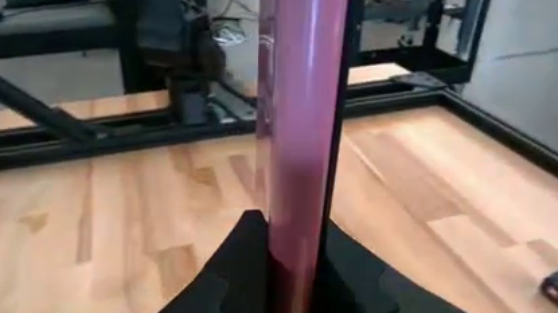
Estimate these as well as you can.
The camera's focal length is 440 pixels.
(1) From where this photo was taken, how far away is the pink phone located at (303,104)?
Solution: I'd estimate 70 mm.
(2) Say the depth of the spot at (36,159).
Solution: About 498 mm.
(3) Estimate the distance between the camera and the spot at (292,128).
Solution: The depth is 71 mm.
